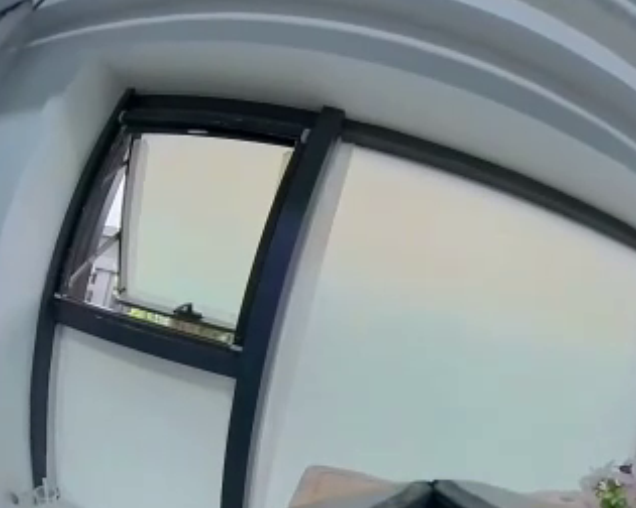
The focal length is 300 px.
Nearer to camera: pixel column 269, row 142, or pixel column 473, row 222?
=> Pixel column 473, row 222
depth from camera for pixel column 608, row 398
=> 751 millimeters
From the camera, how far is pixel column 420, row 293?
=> 995 millimeters
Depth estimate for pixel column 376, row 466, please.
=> 855 millimeters
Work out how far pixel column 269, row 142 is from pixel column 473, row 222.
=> 803 millimeters
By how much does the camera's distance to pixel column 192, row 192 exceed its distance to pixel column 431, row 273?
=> 297 millimeters
